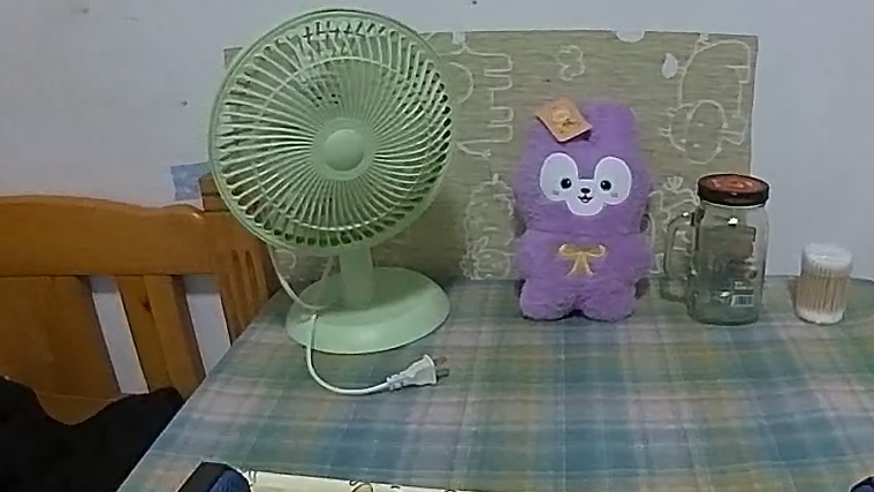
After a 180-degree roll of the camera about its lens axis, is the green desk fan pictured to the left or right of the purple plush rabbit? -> right
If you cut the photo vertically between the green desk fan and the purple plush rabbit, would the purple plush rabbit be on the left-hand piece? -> no
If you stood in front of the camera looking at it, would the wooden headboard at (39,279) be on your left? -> no
